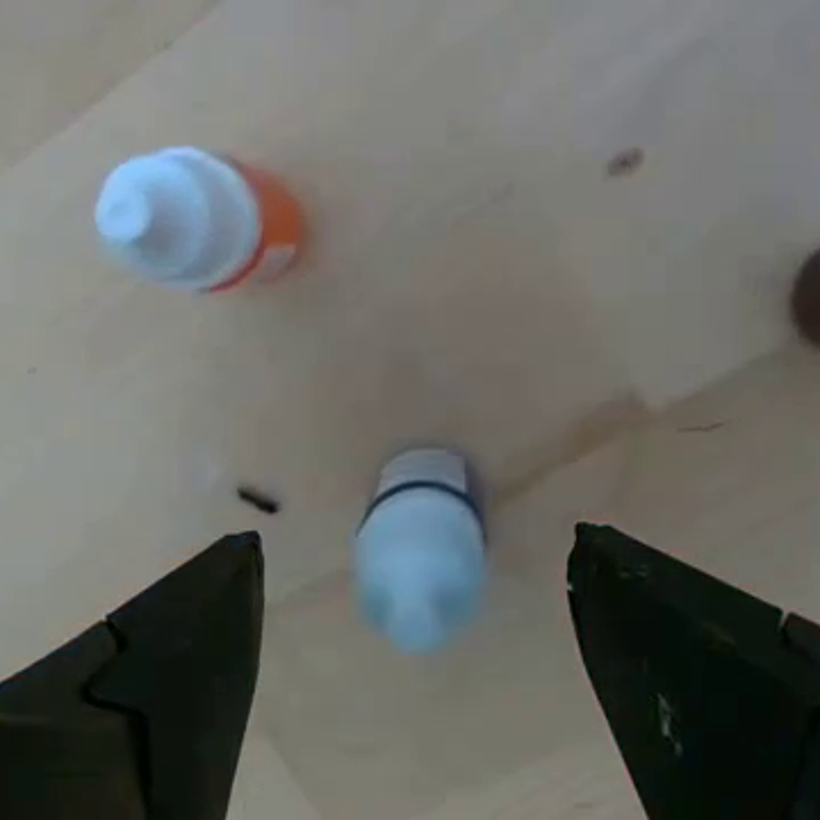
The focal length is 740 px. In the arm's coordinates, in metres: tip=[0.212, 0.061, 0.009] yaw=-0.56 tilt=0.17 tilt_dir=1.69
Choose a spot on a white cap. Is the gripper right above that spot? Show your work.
White cap: at (178, 212)
Going straight down, the gripper lands at: (411, 546)
Gap right in the image ≈ -0.027 m
Gap up in the image ≈ 0.047 m
Image right, in the arm's axes = (cos(yaw), sin(yaw)) = (cos(-0.56), sin(-0.56)) = (0.847, -0.531)
Image up, in the arm's axes = (-sin(yaw), cos(yaw)) = (0.531, 0.847)
Move = gap right · image right + gap up · image up = -0.027 · (0.847, -0.531) + 0.047 · (0.531, 0.847) = (0.002, 0.054) m
New position = tip + move = (0.212, 0.061) + (0.002, 0.054) = (0.214, 0.115) m
Distance to move = √(0.002² + 0.054²) = 0.054 m
Lined up (within 0.02 m)? 0.054 ≥ 0.02, so no
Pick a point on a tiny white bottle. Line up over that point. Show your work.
Tiny white bottle: at (420, 534)
Going straight down, the gripper lands at: (411, 546)
Gap right in the image ≈ 0.001 m
Gap up in the image ≈ 0.009 m
Image right, in the arm's axes = (cos(yaw), sin(yaw)) = (cos(-0.56), sin(-0.56)) = (0.847, -0.531)
Image up, in the arm's axes = (-sin(yaw), cos(yaw)) = (0.531, 0.847)
Move = gap right · image right + gap up · image up = 0.001 · (0.847, -0.531) + 0.009 · (0.531, 0.847) = (0.006, 0.007) m
New position = tip + move = (0.212, 0.061) + (0.006, 0.007) = (0.218, 0.068) m
Distance to move = √(0.006² + 0.007²) = 0.009 m
Already lined up (within 0.02 m)? 0.009 < 0.02, so yes
